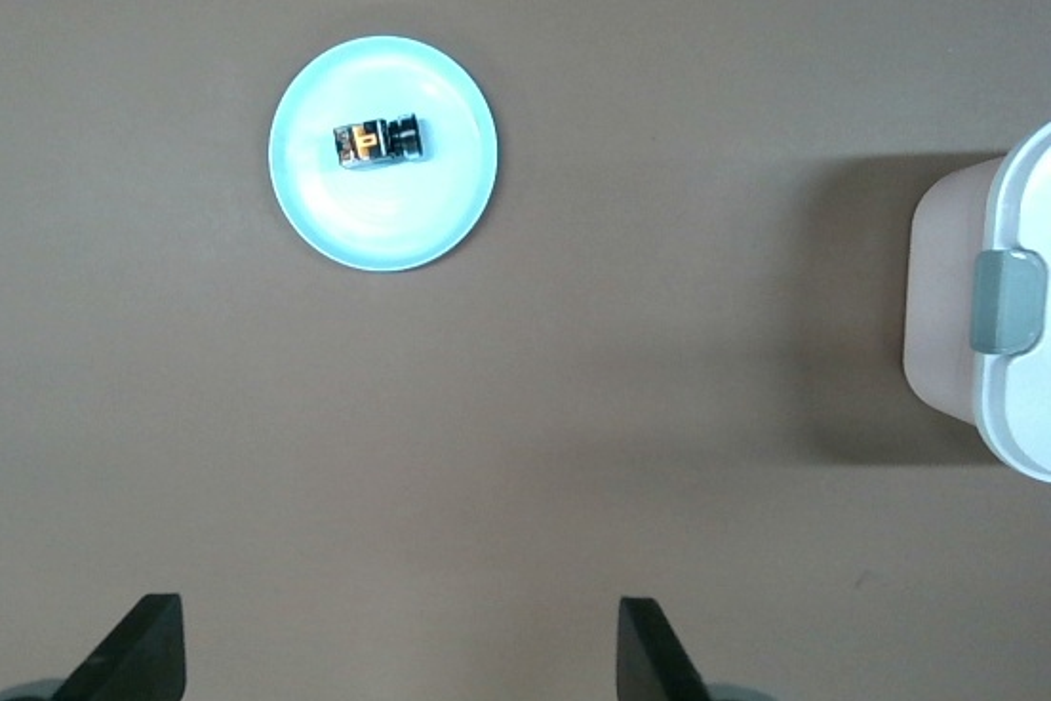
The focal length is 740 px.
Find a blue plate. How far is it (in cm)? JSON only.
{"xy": [385, 218], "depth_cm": 61.1}
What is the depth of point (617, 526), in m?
0.642
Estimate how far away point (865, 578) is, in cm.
63.8
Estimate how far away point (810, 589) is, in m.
0.642
